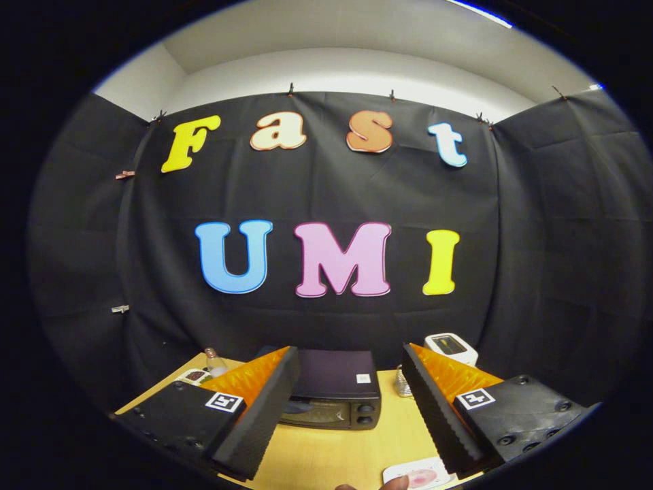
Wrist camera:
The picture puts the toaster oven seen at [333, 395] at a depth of 358 mm.
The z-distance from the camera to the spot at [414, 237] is 837 mm.
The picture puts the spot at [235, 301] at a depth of 809 mm.
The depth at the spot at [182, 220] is 819 mm.
